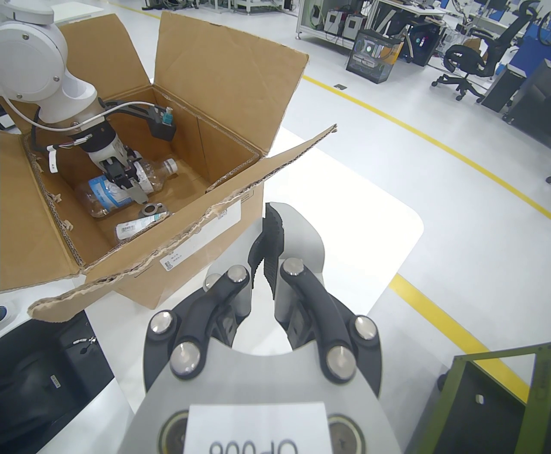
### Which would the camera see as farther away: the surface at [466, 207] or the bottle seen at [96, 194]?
surface at [466, 207]

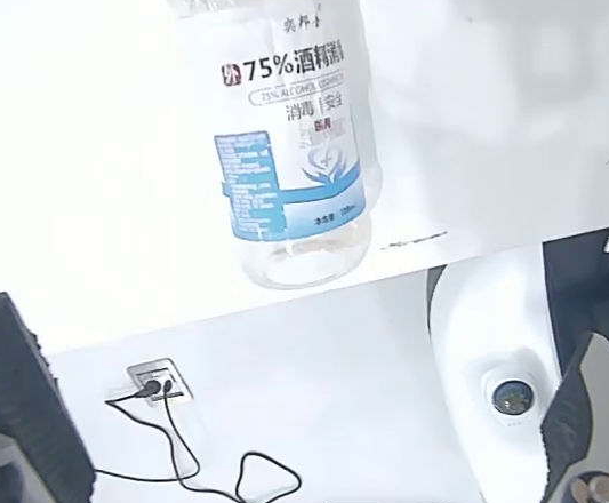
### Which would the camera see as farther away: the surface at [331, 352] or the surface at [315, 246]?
surface at [331, 352]

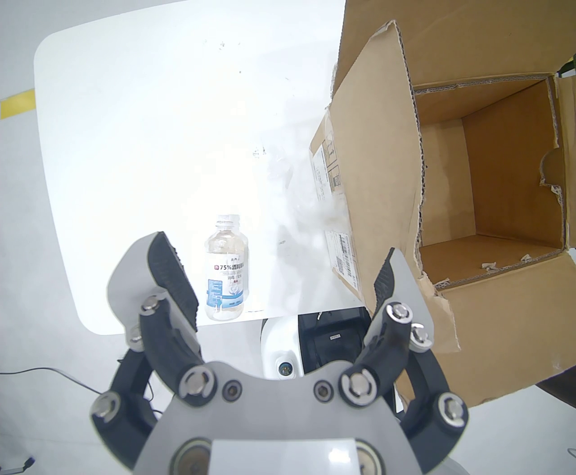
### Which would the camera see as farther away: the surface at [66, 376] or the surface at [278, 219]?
surface at [66, 376]

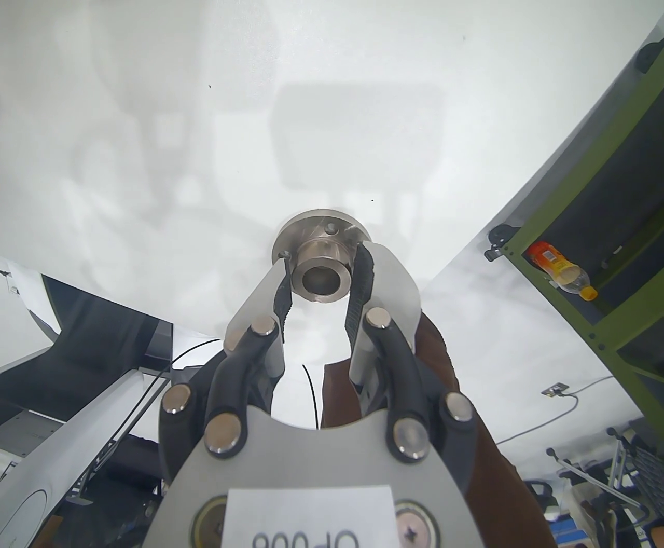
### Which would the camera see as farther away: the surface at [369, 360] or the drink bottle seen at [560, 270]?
drink bottle seen at [560, 270]

